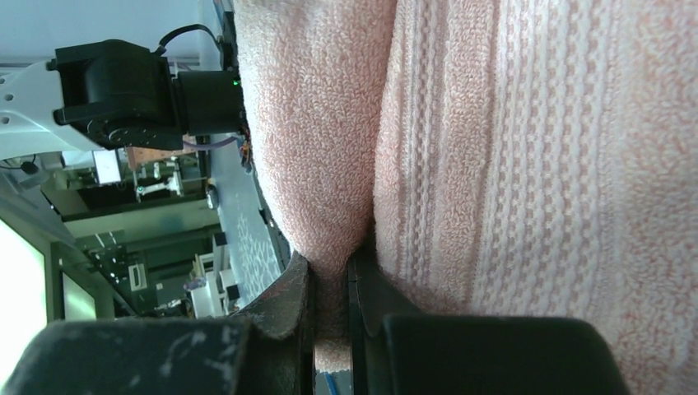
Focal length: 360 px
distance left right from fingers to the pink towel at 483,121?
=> right by 41 mm
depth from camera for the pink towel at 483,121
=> around 98 mm
